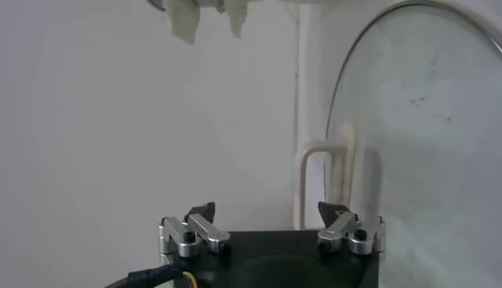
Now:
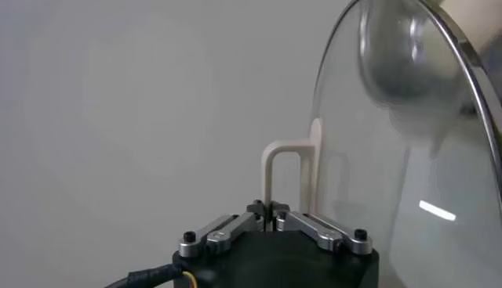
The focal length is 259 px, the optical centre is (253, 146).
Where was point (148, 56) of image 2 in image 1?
[43, 39]
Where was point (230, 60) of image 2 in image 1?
[119, 37]
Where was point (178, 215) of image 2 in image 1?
[89, 192]
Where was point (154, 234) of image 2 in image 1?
[69, 213]
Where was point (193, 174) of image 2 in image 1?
[98, 150]
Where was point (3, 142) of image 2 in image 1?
out of view
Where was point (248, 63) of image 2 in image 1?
[135, 39]
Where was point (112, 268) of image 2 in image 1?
[30, 255]
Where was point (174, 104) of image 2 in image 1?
[72, 83]
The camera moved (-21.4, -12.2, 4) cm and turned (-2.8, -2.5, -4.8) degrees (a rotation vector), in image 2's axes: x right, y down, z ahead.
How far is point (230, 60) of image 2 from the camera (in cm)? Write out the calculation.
Same point in image 1: (119, 37)
Lens distortion: small
With the camera's turn undone = (119, 37) rotated by (2.8, 2.5, 4.8) degrees = (140, 14)
Disparity in x = 140 - 230 = -90 px
Pixels from centre = 140 - 253 = -113 px
Depth = (focal length * move right - pixels from centre * move ahead) / disparity = (259 * (-21.4) - (-113) * 4) / (-90) = (-5542.6 - (-452)) / (-90) = -5090.6 / (-90) = 56.6 cm
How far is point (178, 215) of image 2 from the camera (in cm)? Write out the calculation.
Same point in image 1: (89, 192)
Lens distortion: small
With the camera's turn undone = (89, 192) rotated by (2.8, 2.5, 4.8) degrees = (103, 165)
Disparity in x = 103 - 178 = -75 px
Pixels from centre = 103 - 253 = -150 px
Depth = (focal length * move right - pixels from centre * move ahead) / disparity = (259 * (-21.4) - (-150) * 4) / (-75) = (-5542.6 - (-600)) / (-75) = -4942.6 / (-75) = 65.9 cm
